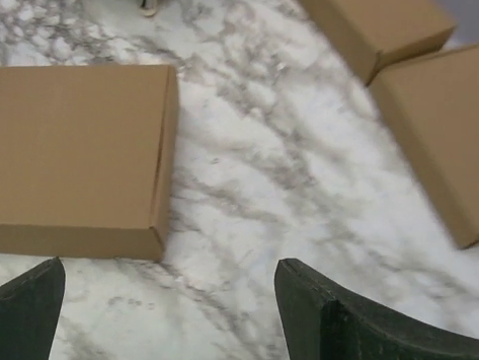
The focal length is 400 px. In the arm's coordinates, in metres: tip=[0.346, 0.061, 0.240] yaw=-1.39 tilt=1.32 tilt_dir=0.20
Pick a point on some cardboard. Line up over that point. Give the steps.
Cardboard: pixel (375, 16)
Where the gripper would land: (195, 345)
Error right in the image ≈ 0.204 m
Error up in the image ≈ 0.326 m
Image right, in the arm's axes = (cos(yaw), sin(yaw)) = (cos(-1.39), sin(-1.39)) = (0.180, -0.984)
Image up, in the arm's axes = (-sin(yaw), cos(yaw)) = (0.984, 0.180)
Move = error right × image right + error up × image up = 0.204 × (0.180, -0.984) + 0.326 × (0.984, 0.180) = (0.358, -0.142) m
Goal = tip + move = (0.346, 0.061) + (0.358, -0.142) = (0.704, -0.081) m
Distance to move = √(0.358² + (-0.142)²) = 0.385 m
Lined up before moving (within 0.02 m)? 0.385 ≥ 0.02, so no
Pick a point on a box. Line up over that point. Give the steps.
Box: pixel (37, 159)
Where the gripper would land: (195, 345)
Error right in the image ≈ -0.141 m
Error up in the image ≈ 0.162 m
Image right, in the arm's axes = (cos(yaw), sin(yaw)) = (cos(-1.39), sin(-1.39)) = (0.180, -0.984)
Image up, in the arm's axes = (-sin(yaw), cos(yaw)) = (0.984, 0.180)
Move = error right × image right + error up × image up = -0.141 × (0.180, -0.984) + 0.162 × (0.984, 0.180) = (0.134, 0.168) m
Goal = tip + move = (0.346, 0.061) + (0.134, 0.168) = (0.480, 0.229) m
Distance to move = √(0.134² + 0.168²) = 0.215 m
Lined up before moving (within 0.02 m)? 0.215 ≥ 0.02, so no
